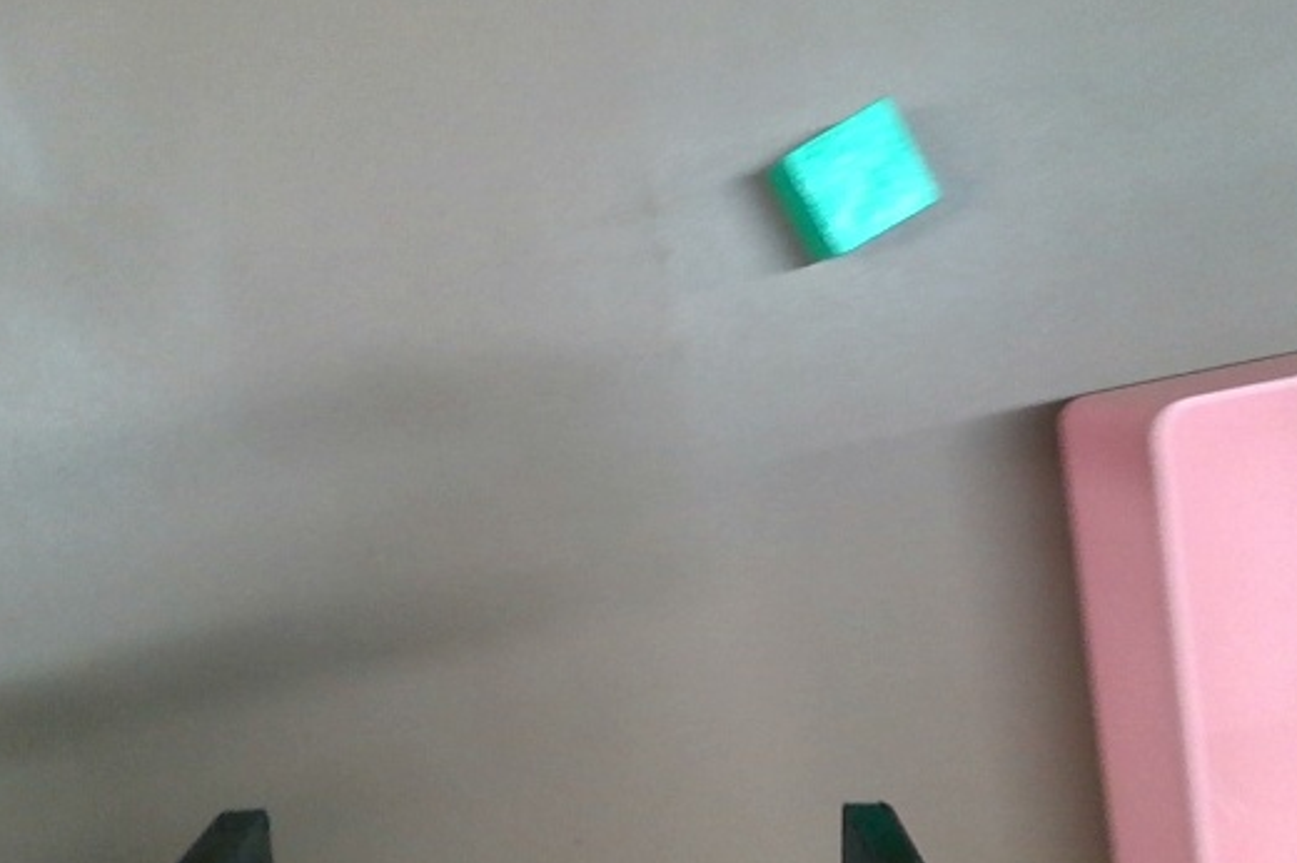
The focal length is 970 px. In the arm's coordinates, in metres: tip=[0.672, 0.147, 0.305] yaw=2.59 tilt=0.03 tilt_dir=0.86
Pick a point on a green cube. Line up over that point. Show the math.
Green cube: at (851, 183)
Where the gripper would land: (596, 497)
Gap right in the image ≈ 0.111 m
Gap up in the image ≈ 0.141 m
Image right, in the arm's axes = (cos(yaw), sin(yaw)) = (cos(2.59), sin(2.59)) = (-0.852, 0.524)
Image up, in the arm's axes = (-sin(yaw), cos(yaw)) = (-0.524, -0.852)
Move = gap right × image right + gap up × image up = 0.111 × (-0.852, 0.524) + 0.141 × (-0.524, -0.852) = (-0.168, -0.062) m
New position = tip + move = (0.672, 0.147) + (-0.168, -0.062) = (0.504, 0.085) m
Length of the move = √((-0.168)² + (-0.062)²) = 0.179 m
Already lined up (within 0.02 m)? 0.179 ≥ 0.02, so no
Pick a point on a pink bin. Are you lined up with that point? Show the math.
Pink bin: at (1240, 495)
Where the gripper would land: (596, 497)
Gap right in the image ≈ 0.320 m
Gap up in the image ≈ -0.004 m
Image right, in the arm's axes = (cos(yaw), sin(yaw)) = (cos(2.59), sin(2.59)) = (-0.852, 0.524)
Image up, in the arm's axes = (-sin(yaw), cos(yaw)) = (-0.524, -0.852)
Move = gap right × image right + gap up × image up = 0.320 × (-0.852, 0.524) + (-0.004) × (-0.524, -0.852) = (-0.271, 0.171) m
New position = tip + move = (0.672, 0.147) + (-0.271, 0.171) = (0.401, 0.318) m
Length of the move = √((-0.271)² + 0.171²) = 0.320 m
Lined up (within 0.02 m)? 0.320 ≥ 0.02, so no
